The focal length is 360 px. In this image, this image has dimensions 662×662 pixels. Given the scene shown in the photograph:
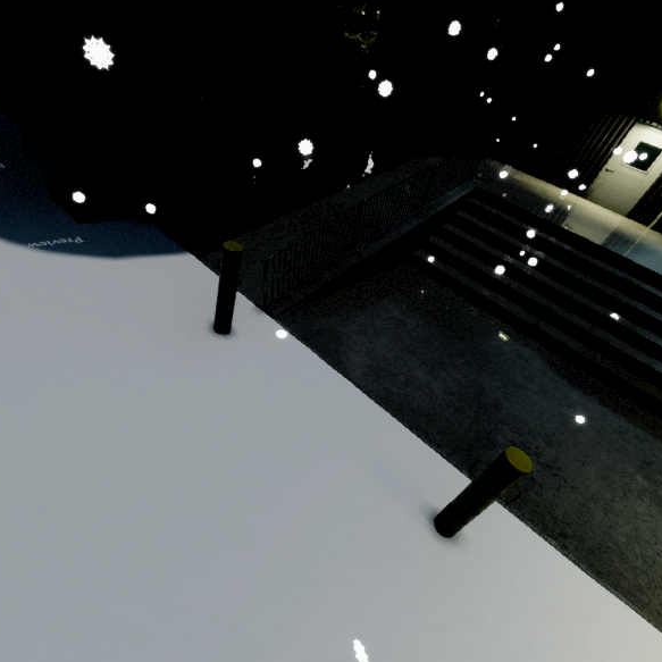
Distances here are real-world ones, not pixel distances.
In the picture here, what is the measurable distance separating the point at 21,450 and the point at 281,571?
7.31ft

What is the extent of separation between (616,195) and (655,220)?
144cm

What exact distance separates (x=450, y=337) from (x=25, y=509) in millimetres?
5617

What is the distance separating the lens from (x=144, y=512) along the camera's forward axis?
107 inches

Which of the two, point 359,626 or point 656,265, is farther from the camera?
point 656,265

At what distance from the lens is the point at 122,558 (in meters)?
2.45

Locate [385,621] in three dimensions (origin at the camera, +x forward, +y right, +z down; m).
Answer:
(2.61, 0.40, 2.14)

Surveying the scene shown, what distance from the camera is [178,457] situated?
3.11 metres

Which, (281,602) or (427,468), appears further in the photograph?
(427,468)

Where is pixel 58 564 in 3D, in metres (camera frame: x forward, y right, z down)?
(2.32, -1.79, 1.54)

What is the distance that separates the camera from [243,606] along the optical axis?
8.01 feet

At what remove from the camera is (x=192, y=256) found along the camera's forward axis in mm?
5612

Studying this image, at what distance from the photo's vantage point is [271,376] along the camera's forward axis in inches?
164

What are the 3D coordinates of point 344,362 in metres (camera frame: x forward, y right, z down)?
(4.83, 0.18, 0.43)

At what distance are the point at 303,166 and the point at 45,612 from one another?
8.33 metres

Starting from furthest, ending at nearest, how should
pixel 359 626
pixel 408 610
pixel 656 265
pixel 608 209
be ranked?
pixel 608 209 > pixel 656 265 > pixel 408 610 > pixel 359 626

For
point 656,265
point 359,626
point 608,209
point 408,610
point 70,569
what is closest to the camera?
point 70,569

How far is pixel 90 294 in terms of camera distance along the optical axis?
433 centimetres

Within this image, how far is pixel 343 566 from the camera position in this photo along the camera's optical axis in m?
2.82

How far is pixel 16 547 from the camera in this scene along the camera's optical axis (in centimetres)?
233

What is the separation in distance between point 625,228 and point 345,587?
40.9 feet

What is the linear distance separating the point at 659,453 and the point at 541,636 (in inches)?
159

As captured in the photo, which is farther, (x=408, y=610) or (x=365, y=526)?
(x=365, y=526)
